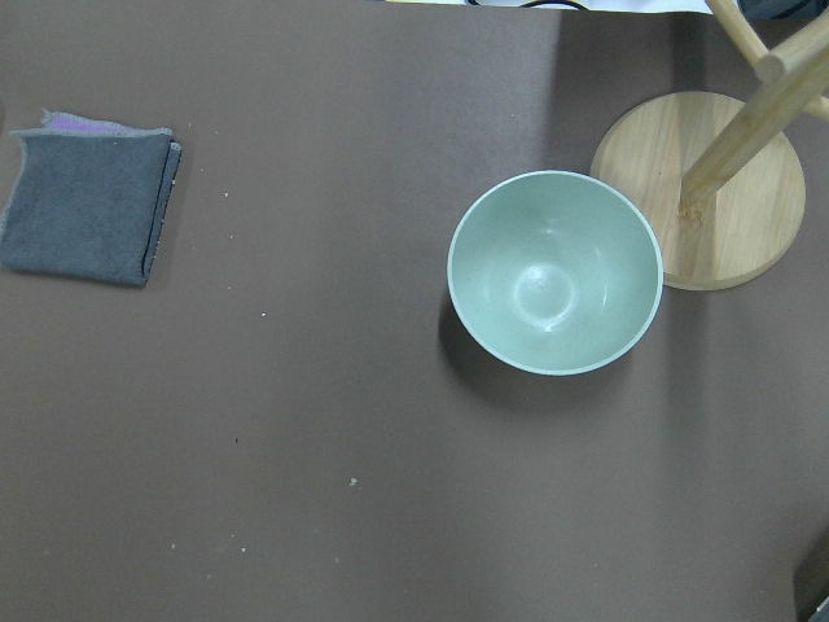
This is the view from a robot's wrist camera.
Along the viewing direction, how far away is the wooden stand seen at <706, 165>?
About 38.8 cm
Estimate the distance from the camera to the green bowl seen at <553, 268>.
About 42.8 cm
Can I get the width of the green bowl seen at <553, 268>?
About 13.4 cm
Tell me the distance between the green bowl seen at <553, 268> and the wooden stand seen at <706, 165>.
About 11.8 cm
